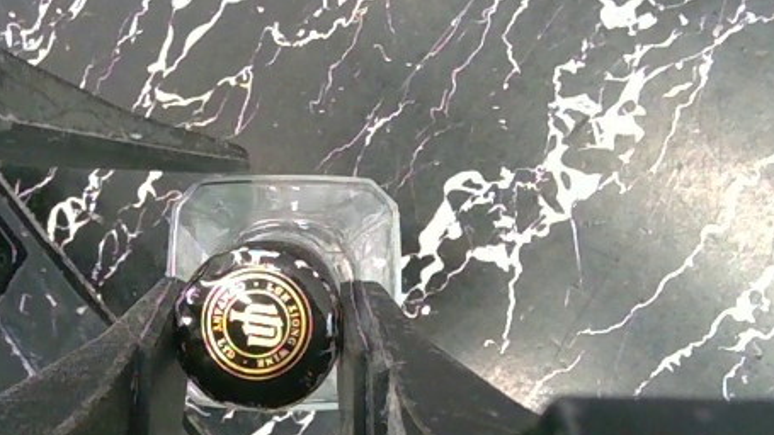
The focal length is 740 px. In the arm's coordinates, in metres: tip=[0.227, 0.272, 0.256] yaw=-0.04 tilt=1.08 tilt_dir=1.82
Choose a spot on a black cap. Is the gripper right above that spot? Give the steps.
Black cap: pixel (259, 303)
Spot straight below the gripper: (515, 300)
Gap right in the image: about 0.012 m, after correcting for the viewing angle (in raw pixels, the point is left of the landing spot)
Gap up in the image: about -0.003 m
Image right, in the arm's axes = (cos(yaw), sin(yaw)) = (cos(-0.04), sin(-0.04)) = (0.999, -0.040)
Image up, in the arm's axes = (-sin(yaw), cos(yaw)) = (0.040, 0.999)
Move = gap right * image right + gap up * image up = 0.012 * (0.999, -0.040) + (-0.003) * (0.040, 0.999) = (0.012, -0.003) m
Goal = tip + move = (0.227, 0.272) + (0.012, -0.003) = (0.239, 0.269) m
Length of the move = sqrt(0.012^2 + (-0.003)^2) = 0.012 m
Lined up (within 0.02 m)? 0.012 < 0.02, so yes
